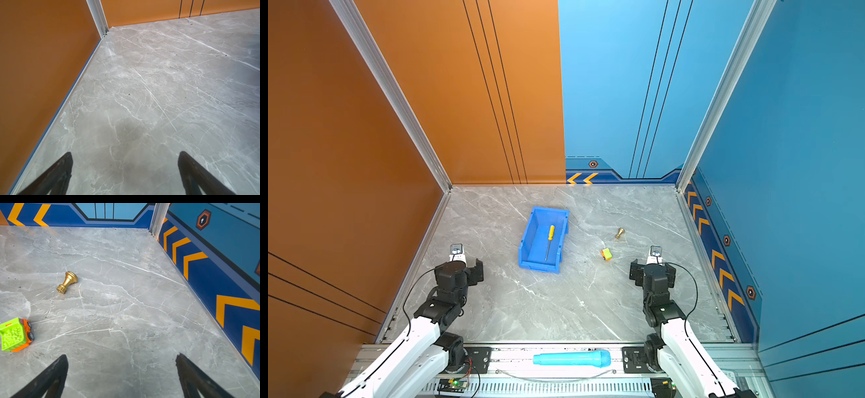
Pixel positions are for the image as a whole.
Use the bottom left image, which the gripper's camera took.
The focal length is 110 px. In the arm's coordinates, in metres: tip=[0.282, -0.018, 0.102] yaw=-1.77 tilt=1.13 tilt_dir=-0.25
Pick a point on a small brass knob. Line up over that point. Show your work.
Small brass knob: pixel (67, 282)
Where the gripper would land: (115, 372)
Error right in the image ≈ -0.111 m
Error up in the image ≈ 0.155 m
Image right, in the arm's axes = (cos(yaw), sin(yaw)) = (cos(-1.77), sin(-1.77)) = (-0.198, -0.980)
Image up, in the arm's axes = (-sin(yaw), cos(yaw)) = (0.980, -0.198)
Move = error right * image right + error up * image up = -0.111 * (-0.198, -0.980) + 0.155 * (0.980, -0.198) = (0.174, 0.078) m
Target = tip + move = (0.282, -0.018) + (0.174, 0.078) = (0.456, 0.060) m
Length of the move = sqrt(0.174^2 + 0.078^2) = 0.191 m
Lined up before the move (within 0.02 m)? 0.191 >= 0.02, so no
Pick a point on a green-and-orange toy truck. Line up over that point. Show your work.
Green-and-orange toy truck: pixel (15, 334)
Where the gripper would land: (115, 372)
Error right in the image ≈ -0.147 m
Error up in the image ≈ 0.040 m
Image right, in the arm's axes = (cos(yaw), sin(yaw)) = (cos(-1.77), sin(-1.77)) = (-0.198, -0.980)
Image up, in the arm's axes = (-sin(yaw), cos(yaw)) = (0.980, -0.198)
Move = error right * image right + error up * image up = -0.147 * (-0.198, -0.980) + 0.040 * (0.980, -0.198) = (0.068, 0.136) m
Target = tip + move = (0.282, -0.018) + (0.068, 0.136) = (0.350, 0.118) m
Length of the move = sqrt(0.068^2 + 0.136^2) = 0.152 m
Lined up before the move (within 0.02 m)? 0.152 >= 0.02, so no
